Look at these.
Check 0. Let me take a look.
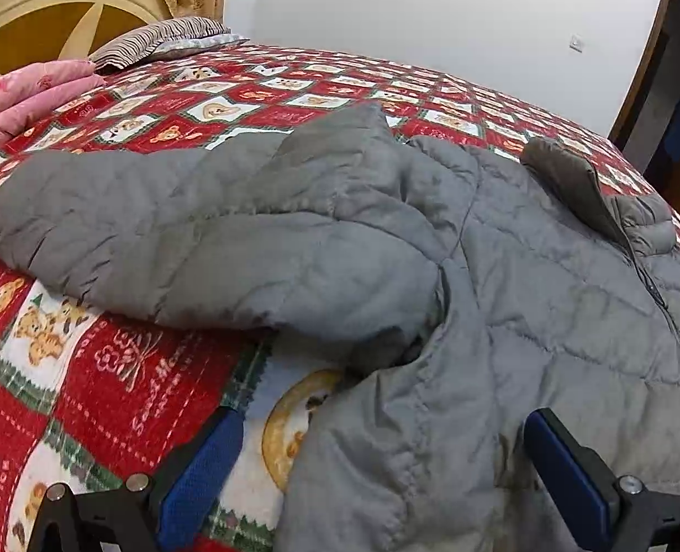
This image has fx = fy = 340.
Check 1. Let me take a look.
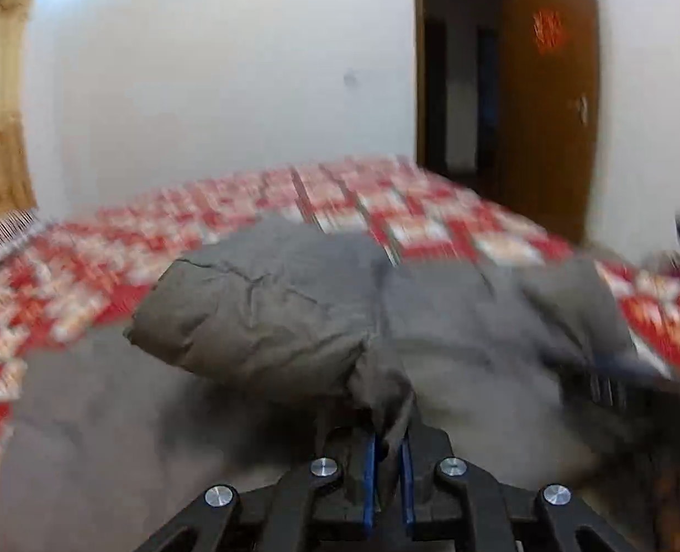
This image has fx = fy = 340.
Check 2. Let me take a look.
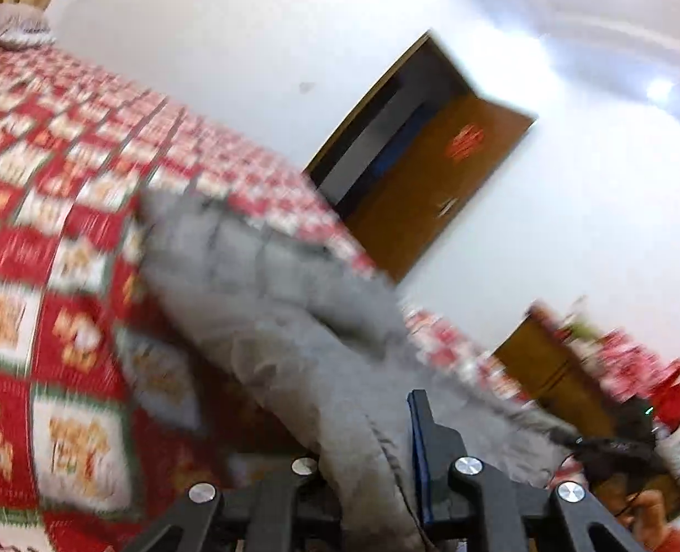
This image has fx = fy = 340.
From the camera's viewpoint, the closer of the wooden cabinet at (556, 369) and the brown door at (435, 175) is the wooden cabinet.
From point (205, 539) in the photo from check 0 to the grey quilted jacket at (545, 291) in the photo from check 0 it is 17.9 centimetres.
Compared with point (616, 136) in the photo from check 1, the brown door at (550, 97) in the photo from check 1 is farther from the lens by 38.3 centimetres.
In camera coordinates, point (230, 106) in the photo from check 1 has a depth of 184.2 centimetres.
